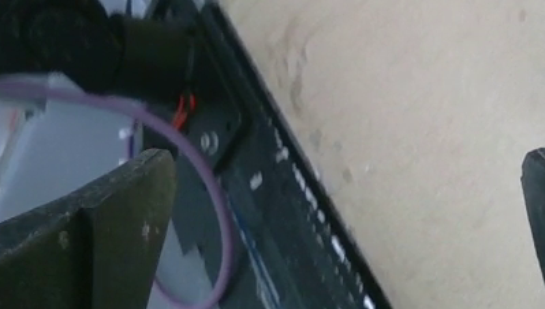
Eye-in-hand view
Input: Which lies at the greater depth: the point at (92, 252) or the point at (389, 40)?
Output: The point at (389, 40).
Input: Could you estimate how far the point at (428, 267) is from the camera in millimetres?
Output: 273 mm.
Input: How far are the point at (428, 267) and the point at (60, 278) from each other in millimetres?
Output: 205 mm.
Input: Quick check: how far is the point at (108, 19) from the point at (436, 123) in millimetres?
Output: 241 mm.
Input: Does the point at (238, 8) appear closer to the camera than the point at (60, 278) in this picture?
Output: No.
